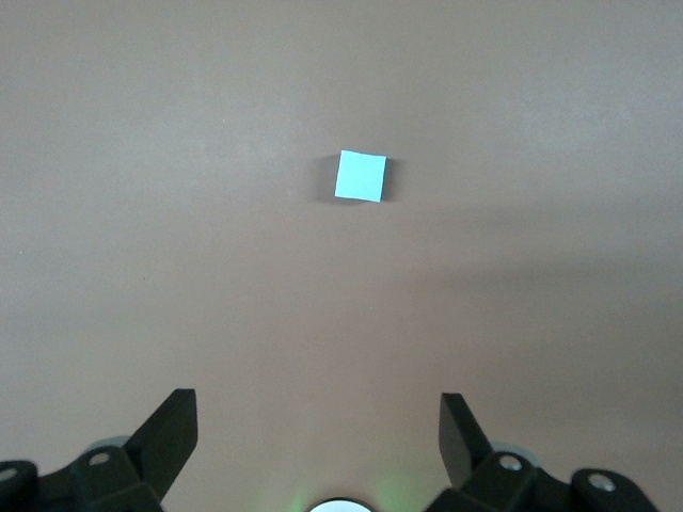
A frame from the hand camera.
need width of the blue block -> Approximately 5.7cm.
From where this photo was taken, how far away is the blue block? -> The blue block sits about 53.4cm away.
